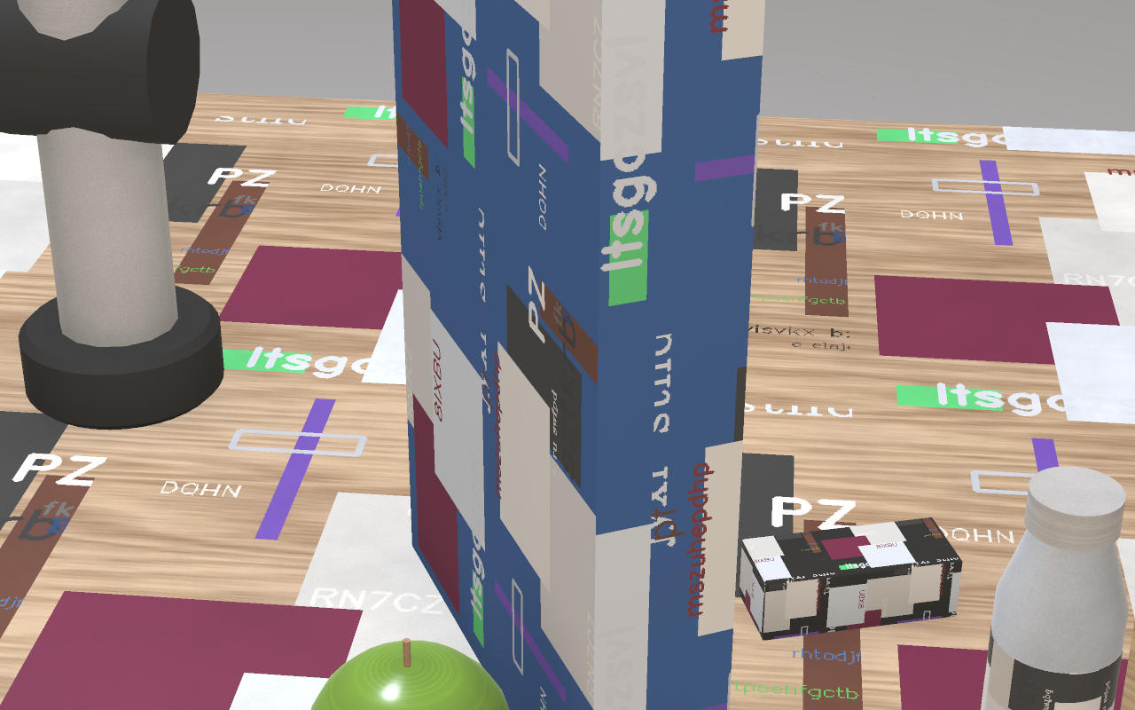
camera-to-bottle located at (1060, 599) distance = 64.8 centimeters
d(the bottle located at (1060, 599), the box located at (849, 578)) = 16.1 centimeters
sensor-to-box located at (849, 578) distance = 80.3 centimeters
